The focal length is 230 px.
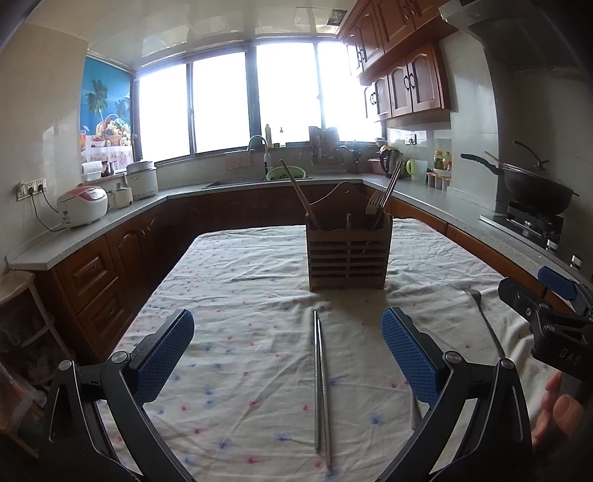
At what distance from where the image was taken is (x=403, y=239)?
592 millimetres

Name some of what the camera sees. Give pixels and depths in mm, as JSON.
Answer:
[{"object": "worktop", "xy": [241, 259], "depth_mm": 549}, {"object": "chopsticks", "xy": [320, 385], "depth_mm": 223}]

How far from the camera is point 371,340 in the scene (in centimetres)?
27.9

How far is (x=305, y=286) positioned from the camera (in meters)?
0.425

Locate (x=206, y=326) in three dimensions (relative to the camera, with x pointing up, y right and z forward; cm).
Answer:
(-13.0, -12.2, 32.7)

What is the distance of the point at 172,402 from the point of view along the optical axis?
0.637 feet

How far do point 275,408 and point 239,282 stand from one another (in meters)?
0.281

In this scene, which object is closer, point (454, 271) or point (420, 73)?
point (454, 271)

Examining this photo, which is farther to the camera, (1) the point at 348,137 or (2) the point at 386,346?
(1) the point at 348,137

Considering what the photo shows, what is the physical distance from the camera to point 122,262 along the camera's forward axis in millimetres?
989

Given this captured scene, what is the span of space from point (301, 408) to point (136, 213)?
1341 mm

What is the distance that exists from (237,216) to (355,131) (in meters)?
1.474

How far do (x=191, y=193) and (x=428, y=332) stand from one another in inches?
62.77

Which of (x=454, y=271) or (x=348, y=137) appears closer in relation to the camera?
(x=454, y=271)

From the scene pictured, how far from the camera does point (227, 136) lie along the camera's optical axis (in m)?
2.072

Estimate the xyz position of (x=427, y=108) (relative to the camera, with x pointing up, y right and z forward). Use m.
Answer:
(0.748, 0.791, 0.922)

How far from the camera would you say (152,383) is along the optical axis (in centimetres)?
6.1

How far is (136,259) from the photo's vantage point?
3.704ft
